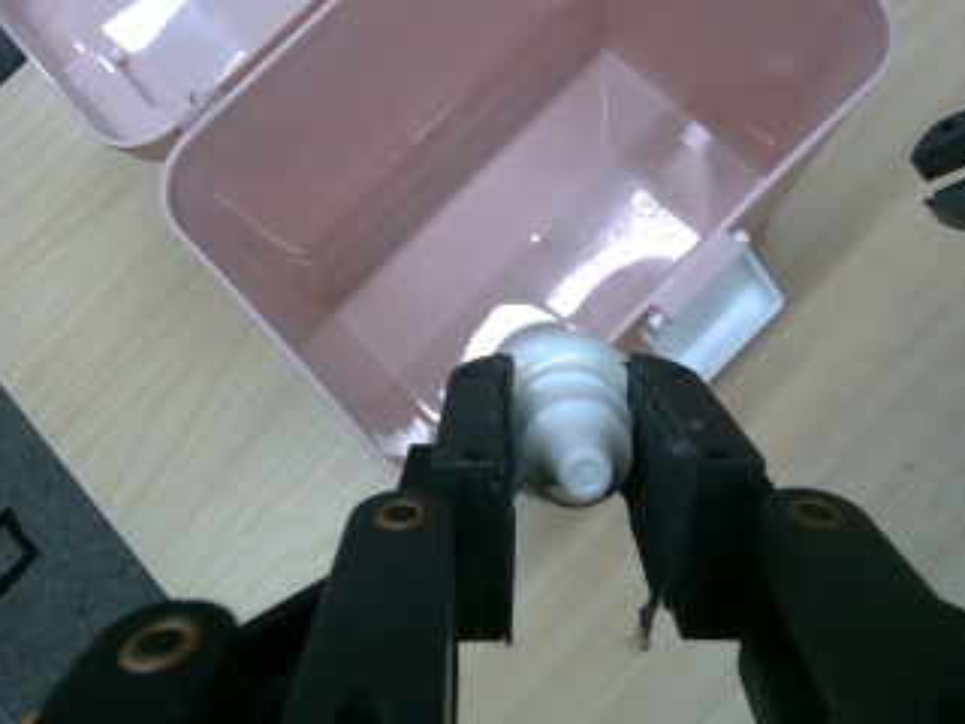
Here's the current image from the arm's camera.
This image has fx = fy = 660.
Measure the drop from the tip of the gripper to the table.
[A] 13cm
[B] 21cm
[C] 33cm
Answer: [B]
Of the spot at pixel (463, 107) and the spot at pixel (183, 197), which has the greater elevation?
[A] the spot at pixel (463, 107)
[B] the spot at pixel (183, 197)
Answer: [B]
